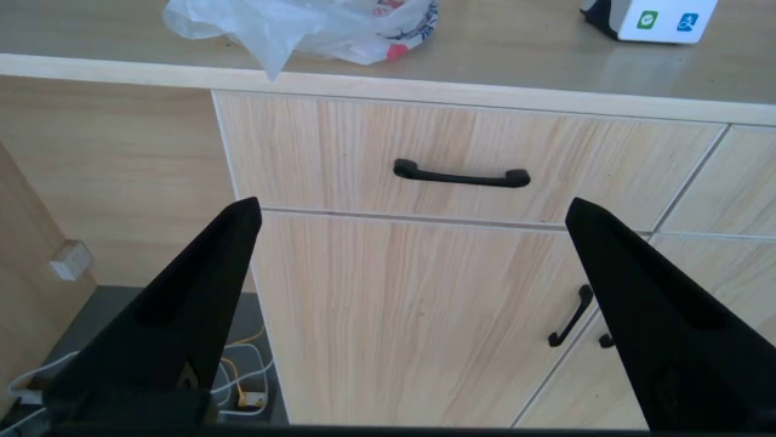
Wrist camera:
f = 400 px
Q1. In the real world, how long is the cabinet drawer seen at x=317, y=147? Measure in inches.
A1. 16.6

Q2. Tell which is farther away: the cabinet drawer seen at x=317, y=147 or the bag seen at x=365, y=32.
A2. cabinet drawer

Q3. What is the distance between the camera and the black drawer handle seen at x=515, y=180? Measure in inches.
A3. 14.5

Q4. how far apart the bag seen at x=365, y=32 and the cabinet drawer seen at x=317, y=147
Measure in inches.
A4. 4.4

